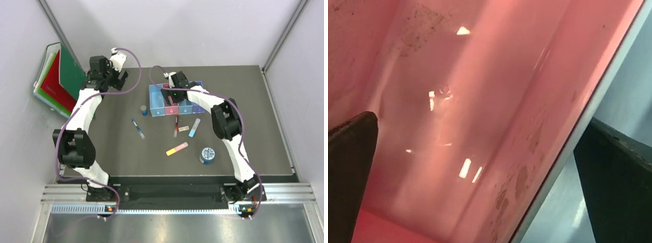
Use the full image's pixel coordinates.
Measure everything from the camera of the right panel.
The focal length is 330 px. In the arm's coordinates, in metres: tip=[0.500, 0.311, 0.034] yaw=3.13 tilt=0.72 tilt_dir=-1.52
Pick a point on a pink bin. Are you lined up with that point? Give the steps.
Pink bin: at (423, 37)
Spot straight below the gripper: (474, 111)
Error right in the image: about -0.024 m
Error up in the image: about 0.036 m
Image right, in the arm's axes = (cos(yaw), sin(yaw)) = (cos(3.13), sin(3.13)) = (-1.000, 0.012)
Image up, in the arm's axes = (-sin(yaw), cos(yaw)) = (-0.012, -1.000)
Move = error right * image right + error up * image up = -0.024 * (-1.000, 0.012) + 0.036 * (-0.012, -1.000) = (0.024, -0.036) m
Target = tip + move = (0.500, 0.311) + (0.024, -0.036) = (0.524, 0.275) m
Length of the move = sqrt(0.024^2 + (-0.036)^2) = 0.043 m
Lined up (within 0.02 m)? 0.043 >= 0.02, so no
